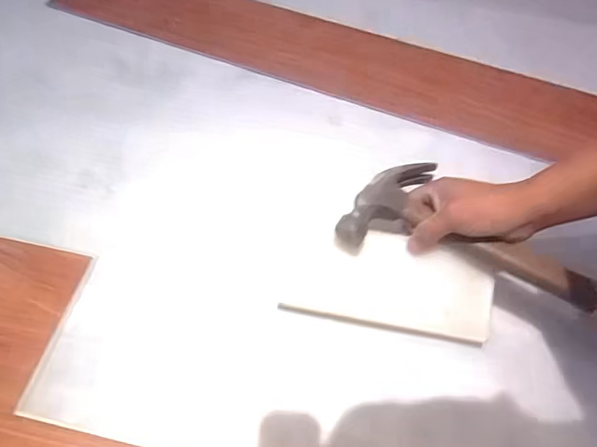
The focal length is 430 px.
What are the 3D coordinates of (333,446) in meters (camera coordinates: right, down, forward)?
(0.034, 0.223, 0.430)

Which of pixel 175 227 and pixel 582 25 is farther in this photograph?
pixel 582 25

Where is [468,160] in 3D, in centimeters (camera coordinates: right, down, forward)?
(25.3, -9.4, 65.0)

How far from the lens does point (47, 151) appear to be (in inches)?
23.62

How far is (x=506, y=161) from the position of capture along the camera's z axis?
64.0 centimetres

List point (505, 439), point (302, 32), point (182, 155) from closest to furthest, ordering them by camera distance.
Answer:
point (505, 439) < point (182, 155) < point (302, 32)

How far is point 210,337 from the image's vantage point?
47.9 centimetres

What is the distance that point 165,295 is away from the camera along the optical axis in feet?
1.626

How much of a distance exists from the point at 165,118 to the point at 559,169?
1.668ft

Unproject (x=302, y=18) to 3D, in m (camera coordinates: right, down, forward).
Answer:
(0.006, -0.372, 0.781)

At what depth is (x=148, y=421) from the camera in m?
0.429

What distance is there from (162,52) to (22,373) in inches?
20.59

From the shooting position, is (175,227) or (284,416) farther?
(175,227)

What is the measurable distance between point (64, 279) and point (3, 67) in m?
0.399

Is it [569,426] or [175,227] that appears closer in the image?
[569,426]

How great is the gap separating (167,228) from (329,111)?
12.14 inches

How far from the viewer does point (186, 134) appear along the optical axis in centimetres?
62.4

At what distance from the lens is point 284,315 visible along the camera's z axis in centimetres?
49.7

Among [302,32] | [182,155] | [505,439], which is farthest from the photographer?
[302,32]

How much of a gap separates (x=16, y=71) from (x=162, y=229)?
1.245 feet

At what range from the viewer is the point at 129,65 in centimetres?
68.3

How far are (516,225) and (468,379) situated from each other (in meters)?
0.171

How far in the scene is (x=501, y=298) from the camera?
0.522 meters
